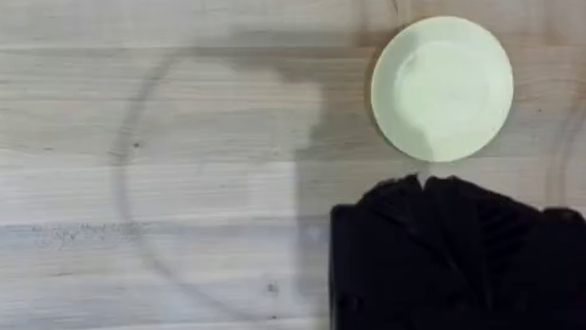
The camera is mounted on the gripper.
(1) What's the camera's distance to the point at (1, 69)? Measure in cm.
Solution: 34.9 cm
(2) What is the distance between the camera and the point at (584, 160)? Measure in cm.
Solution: 36.0 cm
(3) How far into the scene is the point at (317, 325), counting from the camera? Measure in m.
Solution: 0.387 m
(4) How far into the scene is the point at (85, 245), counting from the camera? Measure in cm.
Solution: 37.4 cm
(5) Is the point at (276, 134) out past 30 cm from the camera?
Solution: Yes
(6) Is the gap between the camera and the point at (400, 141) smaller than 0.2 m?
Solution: No
